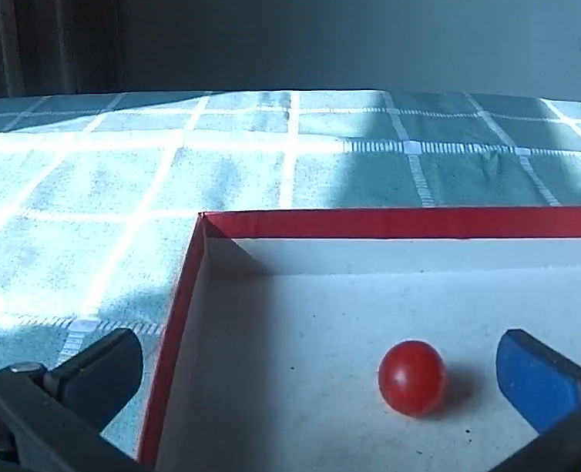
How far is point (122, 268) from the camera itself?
29.4 cm

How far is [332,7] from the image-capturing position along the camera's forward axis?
1.07 m

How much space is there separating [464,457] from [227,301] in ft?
0.43

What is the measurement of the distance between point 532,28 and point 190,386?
1.01 meters

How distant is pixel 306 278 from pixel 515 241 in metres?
0.11

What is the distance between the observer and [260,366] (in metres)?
0.23

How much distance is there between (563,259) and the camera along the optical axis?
0.949ft

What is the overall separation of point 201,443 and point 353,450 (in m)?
0.05

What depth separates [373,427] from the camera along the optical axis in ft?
0.67

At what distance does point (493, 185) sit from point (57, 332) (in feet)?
0.98

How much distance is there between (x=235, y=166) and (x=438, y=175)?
0.480 feet

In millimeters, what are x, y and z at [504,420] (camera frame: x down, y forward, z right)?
(73, 203, 81)

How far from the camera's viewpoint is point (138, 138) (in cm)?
43.8

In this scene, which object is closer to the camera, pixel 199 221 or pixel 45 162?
pixel 199 221

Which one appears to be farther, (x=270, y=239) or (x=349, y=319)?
(x=270, y=239)

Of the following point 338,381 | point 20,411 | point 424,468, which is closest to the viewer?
point 20,411

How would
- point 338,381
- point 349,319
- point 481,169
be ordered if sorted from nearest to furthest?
point 338,381
point 349,319
point 481,169

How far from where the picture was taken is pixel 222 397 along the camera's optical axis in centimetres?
21.8

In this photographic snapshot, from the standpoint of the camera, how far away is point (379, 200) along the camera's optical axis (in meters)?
0.37

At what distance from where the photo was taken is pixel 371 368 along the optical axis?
0.23 m

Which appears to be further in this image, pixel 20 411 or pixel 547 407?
pixel 547 407

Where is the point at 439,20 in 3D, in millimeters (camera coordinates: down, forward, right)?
(-413, 1022, 285)

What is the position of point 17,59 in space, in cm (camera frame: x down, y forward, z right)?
(-29.5, 87.6, -47.5)
